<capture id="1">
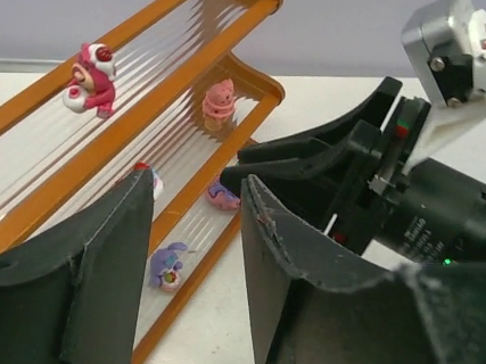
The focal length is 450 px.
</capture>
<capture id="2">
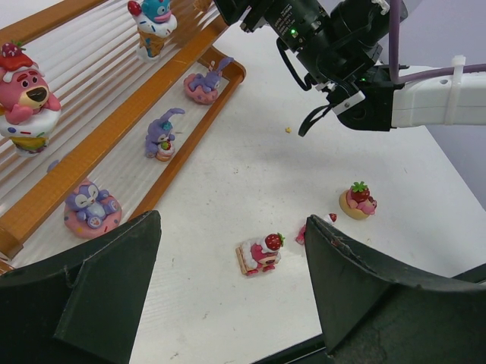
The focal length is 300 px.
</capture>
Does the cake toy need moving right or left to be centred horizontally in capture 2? left
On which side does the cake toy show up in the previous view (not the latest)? left
